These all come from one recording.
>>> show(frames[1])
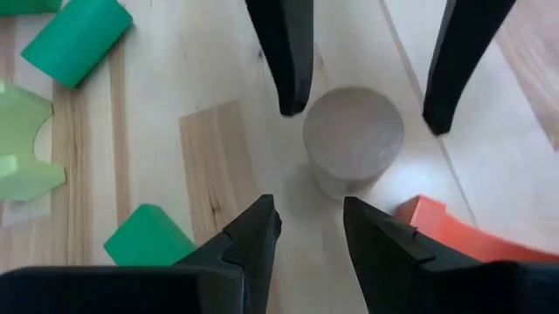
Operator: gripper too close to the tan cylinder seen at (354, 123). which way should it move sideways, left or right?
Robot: left
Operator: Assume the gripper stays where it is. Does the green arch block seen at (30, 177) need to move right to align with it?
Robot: yes
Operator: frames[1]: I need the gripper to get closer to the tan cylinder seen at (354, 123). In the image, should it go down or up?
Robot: up
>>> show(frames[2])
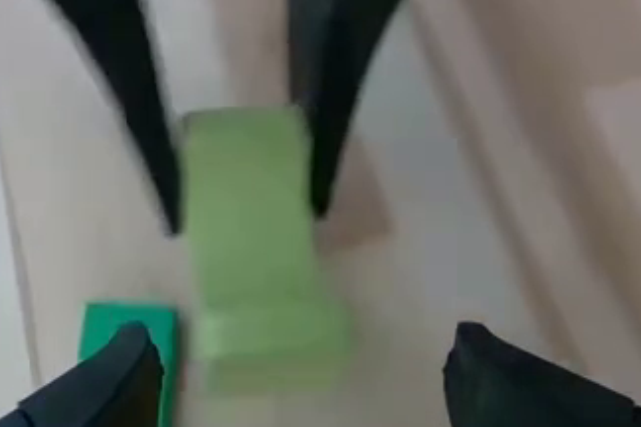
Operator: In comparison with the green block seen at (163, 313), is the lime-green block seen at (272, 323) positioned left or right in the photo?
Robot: right
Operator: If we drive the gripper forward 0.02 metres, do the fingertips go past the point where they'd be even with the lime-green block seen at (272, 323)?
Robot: no
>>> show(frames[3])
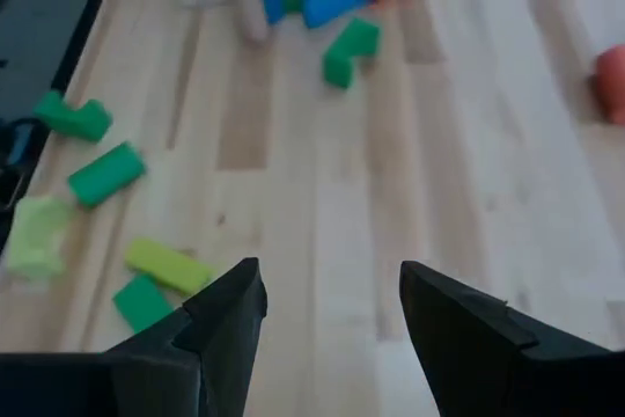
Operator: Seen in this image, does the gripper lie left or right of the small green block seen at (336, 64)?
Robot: left
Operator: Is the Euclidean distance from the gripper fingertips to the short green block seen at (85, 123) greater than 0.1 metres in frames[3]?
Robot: yes
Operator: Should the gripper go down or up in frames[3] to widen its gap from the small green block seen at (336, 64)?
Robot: down
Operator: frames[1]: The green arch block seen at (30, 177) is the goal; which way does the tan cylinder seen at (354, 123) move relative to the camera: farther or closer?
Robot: farther
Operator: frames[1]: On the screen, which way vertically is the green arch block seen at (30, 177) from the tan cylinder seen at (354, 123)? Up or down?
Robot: down
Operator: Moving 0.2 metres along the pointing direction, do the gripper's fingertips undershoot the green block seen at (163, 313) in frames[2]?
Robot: no
